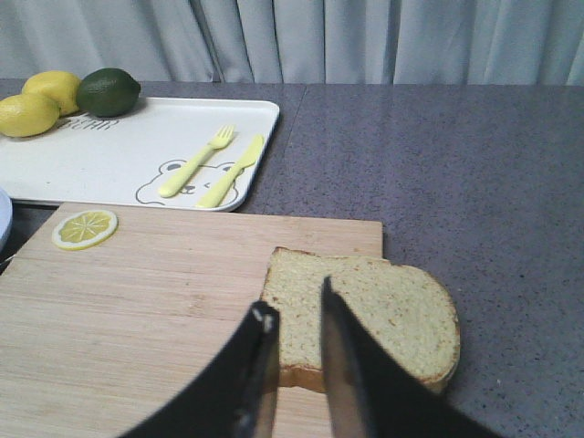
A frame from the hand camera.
<question>What's the lateral misalignment of the bread relative to the jaws?</question>
<answer>7.6 centimeters right</answer>
<question>How far forward along the tool axis does the bread sit relative to the gripper's fingertips?</question>
<answer>17.8 centimeters</answer>
